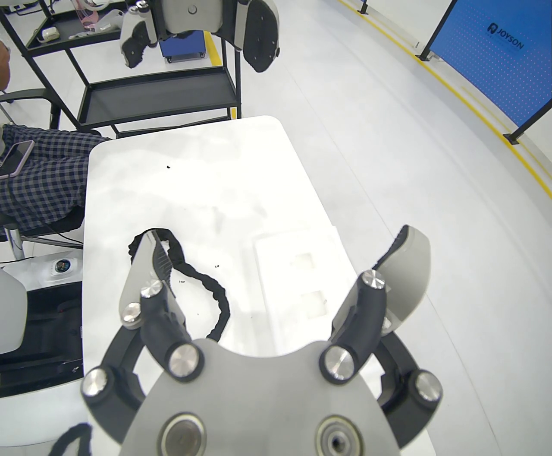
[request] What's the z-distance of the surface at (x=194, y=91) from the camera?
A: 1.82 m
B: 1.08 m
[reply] B
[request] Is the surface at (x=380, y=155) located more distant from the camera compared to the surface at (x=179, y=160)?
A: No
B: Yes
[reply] B
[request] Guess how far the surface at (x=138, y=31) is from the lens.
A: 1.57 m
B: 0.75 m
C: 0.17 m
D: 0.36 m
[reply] C
